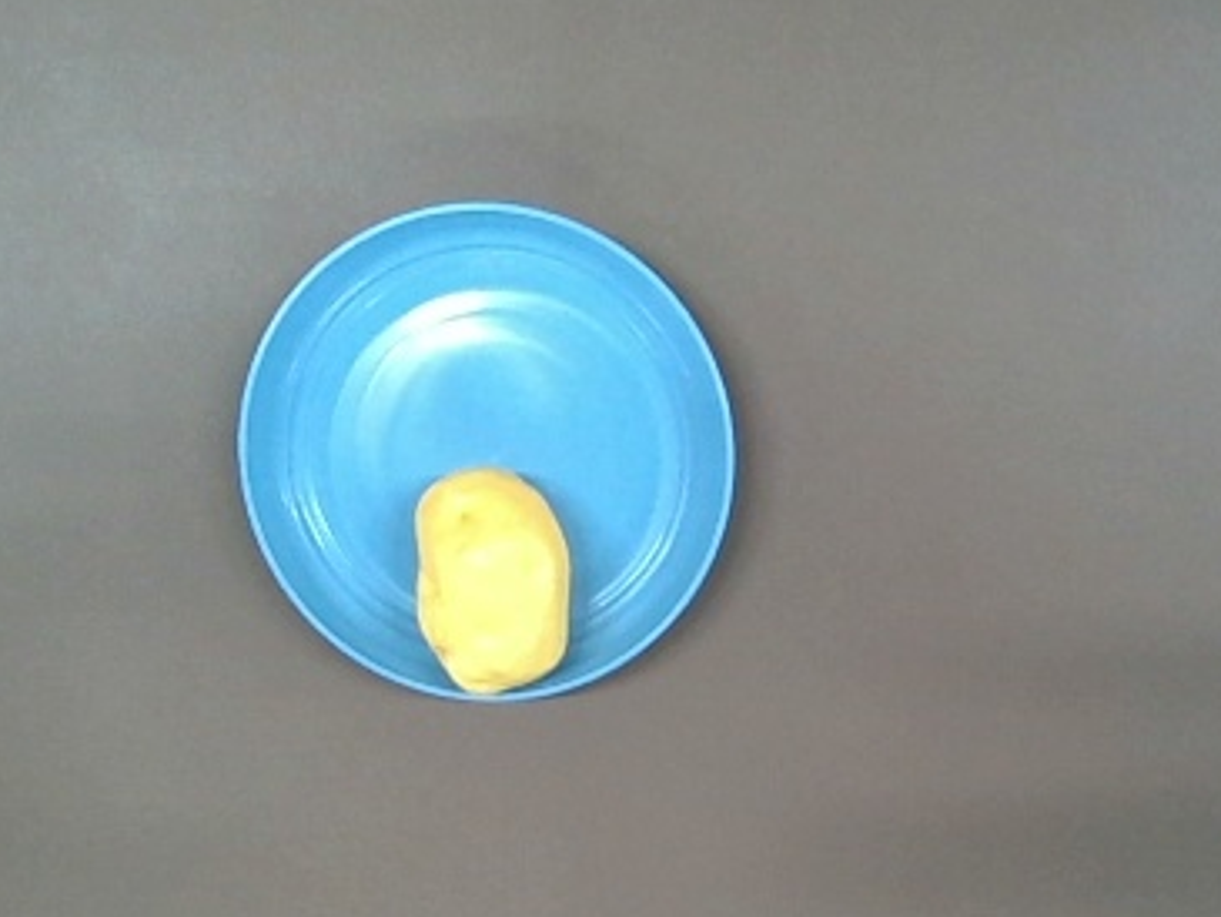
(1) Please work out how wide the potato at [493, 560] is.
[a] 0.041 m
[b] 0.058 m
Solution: b
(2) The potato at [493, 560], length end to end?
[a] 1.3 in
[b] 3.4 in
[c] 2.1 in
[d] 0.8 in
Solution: b
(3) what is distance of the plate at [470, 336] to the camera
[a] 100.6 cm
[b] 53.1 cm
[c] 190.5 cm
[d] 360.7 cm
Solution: b
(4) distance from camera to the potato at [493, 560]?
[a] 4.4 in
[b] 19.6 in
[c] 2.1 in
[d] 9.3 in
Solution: b
